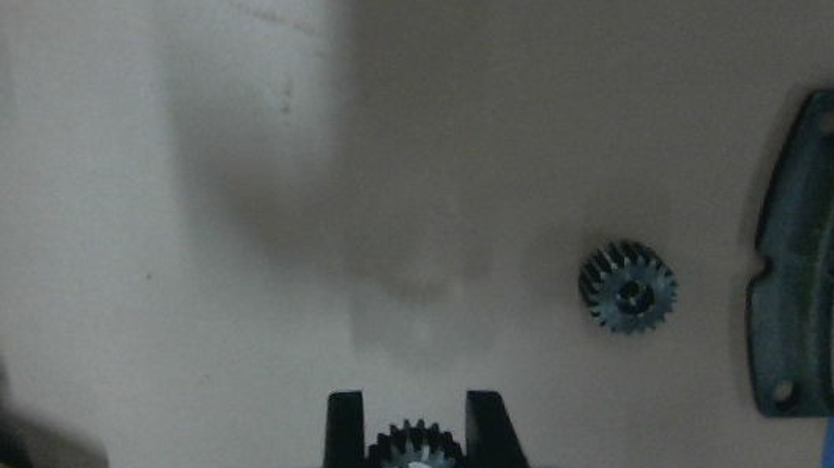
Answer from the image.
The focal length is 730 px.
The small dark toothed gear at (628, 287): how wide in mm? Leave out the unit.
21
